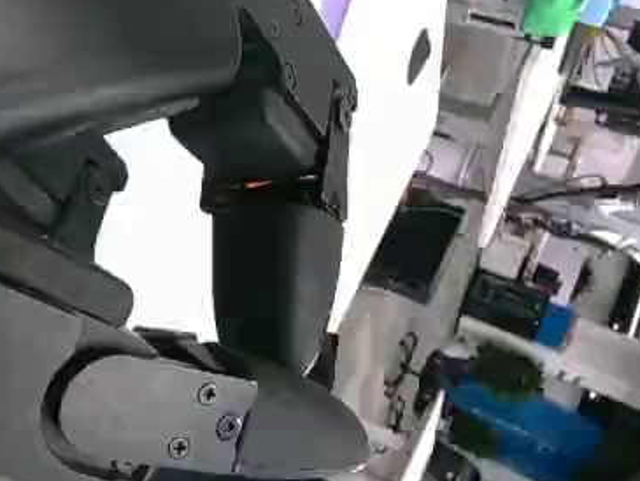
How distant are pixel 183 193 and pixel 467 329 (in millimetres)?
4537

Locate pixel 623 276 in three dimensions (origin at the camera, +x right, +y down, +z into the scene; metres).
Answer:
(1.991, 0.242, 4.749)

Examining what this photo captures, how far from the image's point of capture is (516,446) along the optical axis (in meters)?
4.667

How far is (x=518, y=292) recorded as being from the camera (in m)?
4.666

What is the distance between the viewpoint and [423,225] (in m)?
2.464

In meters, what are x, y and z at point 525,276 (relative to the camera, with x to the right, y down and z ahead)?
(1.359, 0.244, 4.760)

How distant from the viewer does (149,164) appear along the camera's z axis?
1.048 feet

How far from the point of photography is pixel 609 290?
4.751 metres

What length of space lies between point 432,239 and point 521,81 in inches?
51.24

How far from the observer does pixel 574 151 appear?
3.515m

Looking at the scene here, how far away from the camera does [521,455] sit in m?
4.659

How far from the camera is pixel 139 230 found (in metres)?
0.330

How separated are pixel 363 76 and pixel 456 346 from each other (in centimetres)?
433.7

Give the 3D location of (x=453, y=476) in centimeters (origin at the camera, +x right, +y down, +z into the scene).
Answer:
(90.0, 161.3, 474.6)

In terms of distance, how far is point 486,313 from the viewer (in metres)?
4.710

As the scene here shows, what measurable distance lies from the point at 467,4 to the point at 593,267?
13.520ft
